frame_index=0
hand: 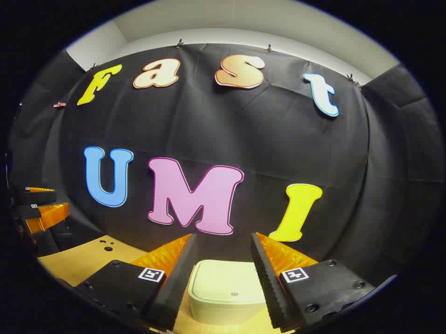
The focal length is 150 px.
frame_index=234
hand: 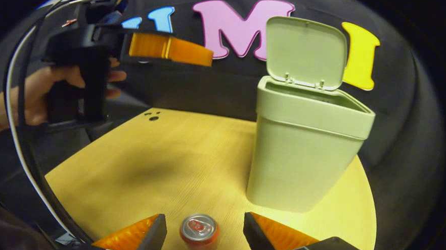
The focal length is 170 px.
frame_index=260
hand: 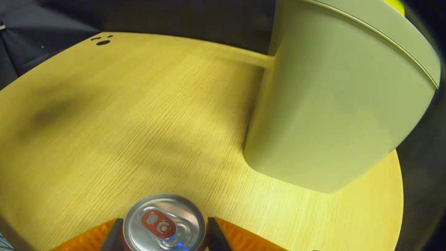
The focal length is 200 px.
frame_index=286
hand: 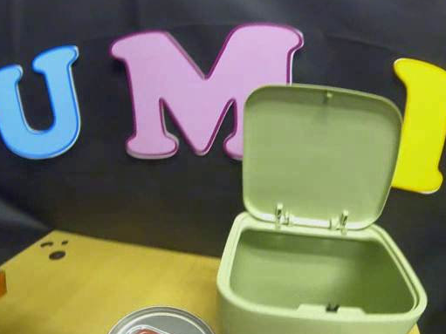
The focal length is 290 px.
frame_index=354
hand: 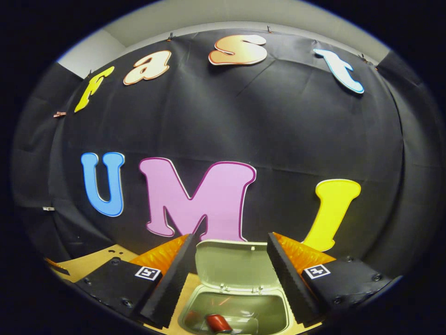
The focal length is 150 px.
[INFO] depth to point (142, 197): 42.3 centimetres
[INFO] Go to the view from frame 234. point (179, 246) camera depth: 22.2 centimetres
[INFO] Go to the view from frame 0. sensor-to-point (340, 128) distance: 47.7 centimetres
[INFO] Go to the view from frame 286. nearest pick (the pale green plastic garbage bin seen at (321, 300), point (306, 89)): point (306, 89)
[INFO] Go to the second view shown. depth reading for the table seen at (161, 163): 46.7 centimetres
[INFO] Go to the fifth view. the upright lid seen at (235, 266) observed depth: 20.0 centimetres
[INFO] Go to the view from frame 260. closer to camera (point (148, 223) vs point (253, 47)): point (148, 223)
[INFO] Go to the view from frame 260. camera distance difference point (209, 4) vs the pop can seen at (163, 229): 35.6 centimetres
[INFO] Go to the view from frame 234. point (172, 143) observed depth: 57.7 centimetres
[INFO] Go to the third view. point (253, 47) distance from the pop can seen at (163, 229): 59.3 centimetres
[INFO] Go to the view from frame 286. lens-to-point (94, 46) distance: 48.3 centimetres
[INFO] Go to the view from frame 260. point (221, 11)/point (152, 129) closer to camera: point (152, 129)
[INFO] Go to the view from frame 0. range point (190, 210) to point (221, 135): 32.0 centimetres
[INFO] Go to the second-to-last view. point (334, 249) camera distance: 36.9 centimetres
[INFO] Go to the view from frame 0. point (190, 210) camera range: 51.2 centimetres
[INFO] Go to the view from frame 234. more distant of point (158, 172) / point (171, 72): point (171, 72)
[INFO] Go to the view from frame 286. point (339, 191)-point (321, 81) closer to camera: point (339, 191)
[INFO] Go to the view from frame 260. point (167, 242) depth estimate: 10.1 centimetres
